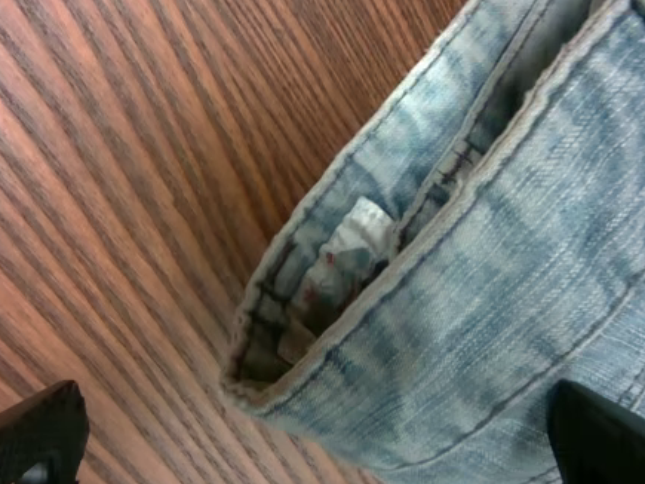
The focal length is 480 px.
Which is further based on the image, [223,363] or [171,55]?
[223,363]

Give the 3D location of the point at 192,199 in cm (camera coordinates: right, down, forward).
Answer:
(-3.3, -1.1, 12.2)

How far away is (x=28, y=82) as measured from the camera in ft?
0.34

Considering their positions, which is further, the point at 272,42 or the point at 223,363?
the point at 223,363

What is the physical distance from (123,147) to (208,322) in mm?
53

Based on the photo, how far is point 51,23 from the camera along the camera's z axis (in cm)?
10.1

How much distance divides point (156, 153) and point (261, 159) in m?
0.03

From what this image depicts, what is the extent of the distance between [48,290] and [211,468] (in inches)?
3.07

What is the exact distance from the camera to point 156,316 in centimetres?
13.2

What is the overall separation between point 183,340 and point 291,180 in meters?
0.06

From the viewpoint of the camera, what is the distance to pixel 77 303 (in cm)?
12.6

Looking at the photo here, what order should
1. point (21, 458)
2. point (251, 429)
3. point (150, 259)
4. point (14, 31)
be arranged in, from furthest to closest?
point (251, 429), point (150, 259), point (14, 31), point (21, 458)

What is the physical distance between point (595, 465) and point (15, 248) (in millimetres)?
132

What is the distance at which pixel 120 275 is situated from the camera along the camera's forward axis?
0.412 ft

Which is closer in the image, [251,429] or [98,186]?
[98,186]

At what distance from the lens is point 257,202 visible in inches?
4.95

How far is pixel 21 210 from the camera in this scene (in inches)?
4.49

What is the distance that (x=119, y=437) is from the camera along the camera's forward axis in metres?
0.14

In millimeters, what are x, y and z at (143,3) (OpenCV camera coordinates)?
(-39, -52, 103)

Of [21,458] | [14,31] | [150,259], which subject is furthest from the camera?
[150,259]

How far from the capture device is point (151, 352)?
5.36 inches

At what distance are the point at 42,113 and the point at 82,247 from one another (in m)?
0.03

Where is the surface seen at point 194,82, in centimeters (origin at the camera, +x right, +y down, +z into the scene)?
(-3.0, -3.7, 11.1)
